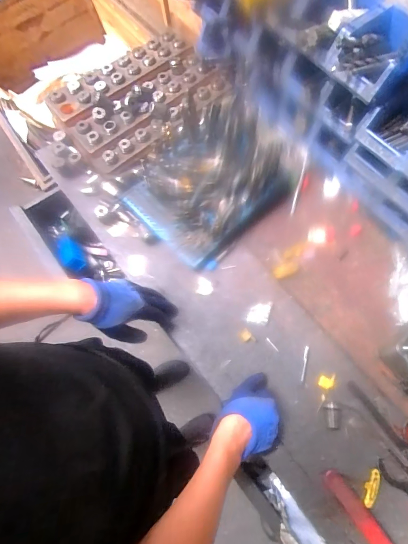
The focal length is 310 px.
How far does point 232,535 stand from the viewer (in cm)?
108.2

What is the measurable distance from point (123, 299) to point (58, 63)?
4.636 ft

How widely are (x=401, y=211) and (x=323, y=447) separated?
476 mm

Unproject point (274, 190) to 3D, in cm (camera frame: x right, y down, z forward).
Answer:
(15.6, -17.3, 65.9)

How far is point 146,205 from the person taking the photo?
701mm

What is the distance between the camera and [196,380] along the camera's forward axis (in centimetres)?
130.4

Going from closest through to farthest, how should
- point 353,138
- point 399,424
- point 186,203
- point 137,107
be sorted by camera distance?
point 399,424 → point 353,138 → point 186,203 → point 137,107

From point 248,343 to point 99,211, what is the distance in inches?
16.21

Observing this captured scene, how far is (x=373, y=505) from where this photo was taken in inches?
18.80

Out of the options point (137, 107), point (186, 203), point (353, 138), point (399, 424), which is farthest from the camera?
point (137, 107)

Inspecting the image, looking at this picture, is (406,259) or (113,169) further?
(113,169)

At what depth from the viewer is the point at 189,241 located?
2.164 ft

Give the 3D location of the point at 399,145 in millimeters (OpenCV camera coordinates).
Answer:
(377, -241, 562)

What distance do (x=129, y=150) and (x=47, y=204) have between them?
25.6cm

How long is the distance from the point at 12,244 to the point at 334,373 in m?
1.644

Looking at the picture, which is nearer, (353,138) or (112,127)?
(353,138)

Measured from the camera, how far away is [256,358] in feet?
1.906

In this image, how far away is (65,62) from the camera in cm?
147.5

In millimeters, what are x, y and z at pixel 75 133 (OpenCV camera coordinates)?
(-278, -306, 743)

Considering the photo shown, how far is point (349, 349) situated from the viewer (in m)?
0.563

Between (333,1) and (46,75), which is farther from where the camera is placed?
(46,75)

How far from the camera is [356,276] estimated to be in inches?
24.13

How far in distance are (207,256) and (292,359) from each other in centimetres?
26.7
